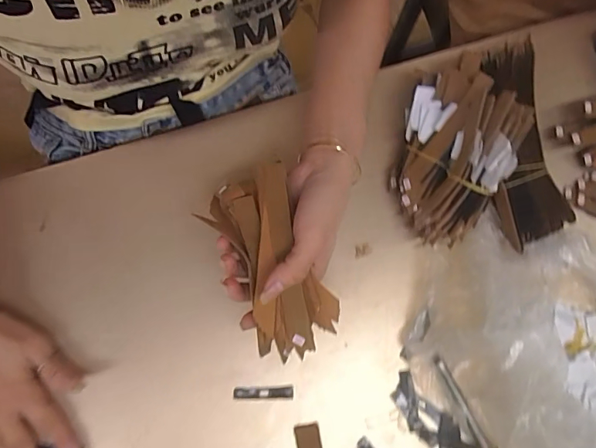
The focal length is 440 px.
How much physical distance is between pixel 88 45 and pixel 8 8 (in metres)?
0.043

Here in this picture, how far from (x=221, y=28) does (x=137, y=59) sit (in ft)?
0.197

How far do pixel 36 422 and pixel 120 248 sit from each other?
6.35 inches

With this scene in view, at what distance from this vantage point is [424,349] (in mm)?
398

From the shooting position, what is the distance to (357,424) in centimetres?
39.3

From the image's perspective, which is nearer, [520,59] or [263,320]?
[263,320]

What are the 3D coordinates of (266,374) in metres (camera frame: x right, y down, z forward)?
(-0.028, 0.136, 0.397)

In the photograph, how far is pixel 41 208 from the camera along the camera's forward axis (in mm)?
418

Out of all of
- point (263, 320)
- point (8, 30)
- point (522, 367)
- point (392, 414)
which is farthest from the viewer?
point (392, 414)

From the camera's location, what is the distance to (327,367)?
0.401 m

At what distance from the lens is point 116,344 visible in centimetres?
39.8

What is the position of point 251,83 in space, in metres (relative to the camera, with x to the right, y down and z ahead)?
(-0.051, -0.154, 0.485)

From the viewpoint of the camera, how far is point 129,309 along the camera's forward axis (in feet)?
1.341

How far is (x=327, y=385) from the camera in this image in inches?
15.73

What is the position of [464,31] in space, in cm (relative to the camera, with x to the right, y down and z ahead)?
(22.8, -26.4, 60.4)

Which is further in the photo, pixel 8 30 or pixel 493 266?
pixel 493 266

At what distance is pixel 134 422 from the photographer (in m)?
0.387

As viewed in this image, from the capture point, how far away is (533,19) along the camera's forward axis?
542 mm

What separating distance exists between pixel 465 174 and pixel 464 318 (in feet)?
0.422

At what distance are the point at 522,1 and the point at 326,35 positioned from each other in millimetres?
302

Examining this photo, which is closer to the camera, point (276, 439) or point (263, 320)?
point (263, 320)

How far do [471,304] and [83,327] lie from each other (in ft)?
1.147

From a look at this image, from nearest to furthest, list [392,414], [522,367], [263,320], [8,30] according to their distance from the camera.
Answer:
1. [8,30]
2. [263,320]
3. [522,367]
4. [392,414]
